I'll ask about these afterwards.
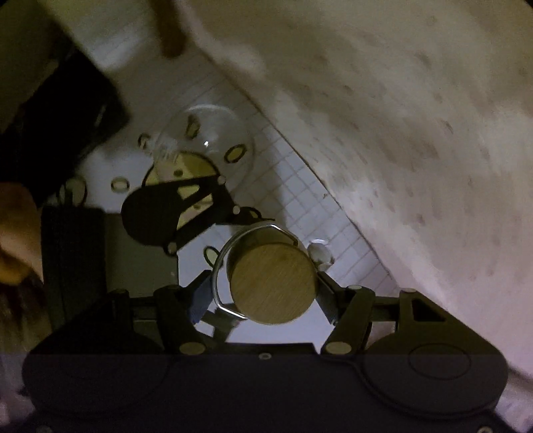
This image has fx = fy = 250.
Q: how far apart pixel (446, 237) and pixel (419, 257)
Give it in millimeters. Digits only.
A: 63
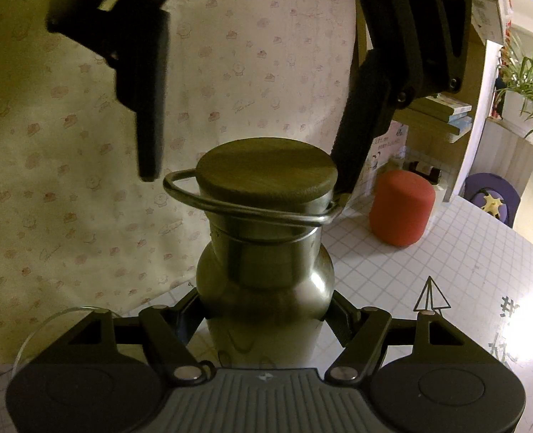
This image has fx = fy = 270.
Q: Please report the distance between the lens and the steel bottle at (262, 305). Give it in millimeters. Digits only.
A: 99
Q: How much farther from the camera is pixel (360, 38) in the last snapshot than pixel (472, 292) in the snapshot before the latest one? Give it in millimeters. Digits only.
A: 103
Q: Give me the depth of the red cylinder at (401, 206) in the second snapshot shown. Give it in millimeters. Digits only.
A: 286
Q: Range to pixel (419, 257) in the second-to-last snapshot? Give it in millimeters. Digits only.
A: 206
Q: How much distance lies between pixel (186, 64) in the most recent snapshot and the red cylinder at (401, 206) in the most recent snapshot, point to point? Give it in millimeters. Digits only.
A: 266
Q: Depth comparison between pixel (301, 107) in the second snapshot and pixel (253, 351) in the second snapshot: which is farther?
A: pixel (301, 107) in the second snapshot
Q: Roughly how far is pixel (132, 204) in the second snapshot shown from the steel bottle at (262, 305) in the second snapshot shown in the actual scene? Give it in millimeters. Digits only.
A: 149
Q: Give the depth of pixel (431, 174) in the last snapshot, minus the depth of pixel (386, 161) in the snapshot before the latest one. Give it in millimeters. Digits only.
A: 199
